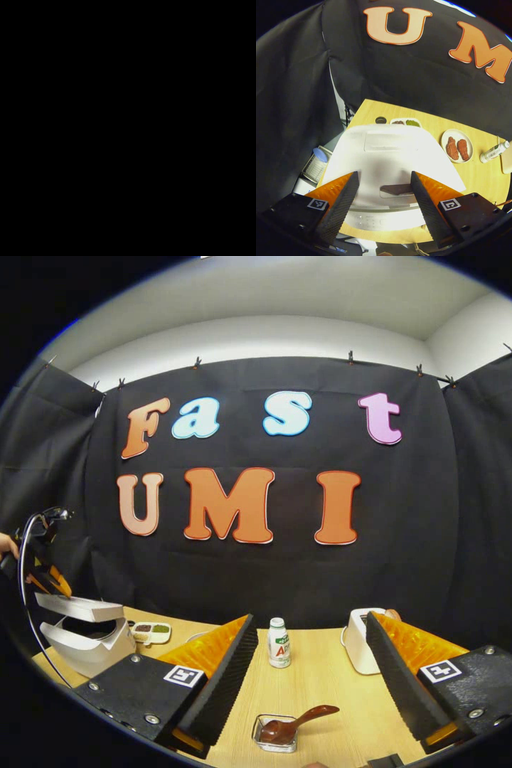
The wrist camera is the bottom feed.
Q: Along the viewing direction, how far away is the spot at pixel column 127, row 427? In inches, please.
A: 37.9 inches.
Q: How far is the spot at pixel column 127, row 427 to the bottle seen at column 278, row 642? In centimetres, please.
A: 122.3 centimetres.
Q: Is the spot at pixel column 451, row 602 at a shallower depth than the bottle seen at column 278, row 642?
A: No.
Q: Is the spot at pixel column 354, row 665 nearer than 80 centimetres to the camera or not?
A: Yes.
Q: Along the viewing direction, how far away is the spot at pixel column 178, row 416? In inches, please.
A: 35.6 inches.
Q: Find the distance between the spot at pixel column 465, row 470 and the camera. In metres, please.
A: 0.604 metres.
